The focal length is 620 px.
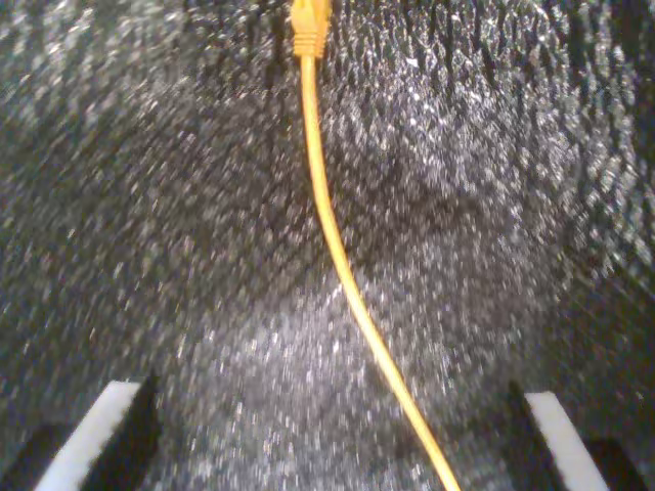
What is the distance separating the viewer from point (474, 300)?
302 mm

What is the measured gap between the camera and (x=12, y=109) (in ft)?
0.88

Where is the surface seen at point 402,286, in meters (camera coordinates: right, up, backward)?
(0.032, -0.021, -0.298)

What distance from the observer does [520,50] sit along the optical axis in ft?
0.92

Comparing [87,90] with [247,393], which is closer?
[87,90]

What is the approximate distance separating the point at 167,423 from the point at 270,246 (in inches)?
3.84

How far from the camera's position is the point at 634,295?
1.013 ft

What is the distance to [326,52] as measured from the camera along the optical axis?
0.905ft

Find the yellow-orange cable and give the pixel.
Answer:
(334, 246)

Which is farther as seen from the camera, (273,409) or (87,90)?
(273,409)

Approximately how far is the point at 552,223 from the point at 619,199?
0.03m

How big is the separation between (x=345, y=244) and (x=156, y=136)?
9.8cm

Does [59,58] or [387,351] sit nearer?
[59,58]

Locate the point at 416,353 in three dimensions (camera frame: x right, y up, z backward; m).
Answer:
(0.039, -0.054, -0.303)

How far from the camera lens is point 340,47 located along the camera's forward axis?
27.6 centimetres

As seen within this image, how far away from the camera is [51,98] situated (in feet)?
0.88

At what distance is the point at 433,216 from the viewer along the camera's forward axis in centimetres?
29.4

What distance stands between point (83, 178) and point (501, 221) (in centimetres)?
19.2

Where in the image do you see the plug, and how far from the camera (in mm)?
[308, 26], 262 mm
